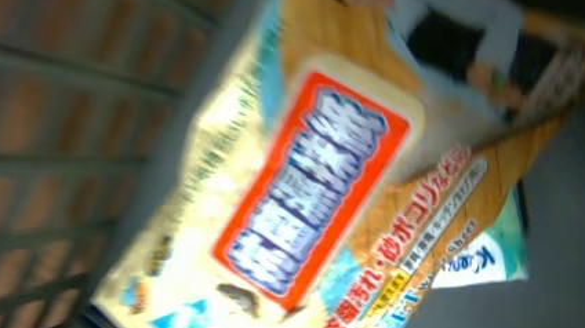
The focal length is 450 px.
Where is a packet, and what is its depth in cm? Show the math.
Position in the image: (265, 287)
Edges: (192, 134), (432, 278)
Span in the image = √((432 − 192)² + (278 − 134)²) = 280 px
Actual span ≈ 10.9 cm
Distance = focal length × actual span / span in the image = 450 × 10.9 / 280 = 17.5 cm
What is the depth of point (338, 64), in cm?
15.9
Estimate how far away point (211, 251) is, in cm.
17.9
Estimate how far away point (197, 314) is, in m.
0.184
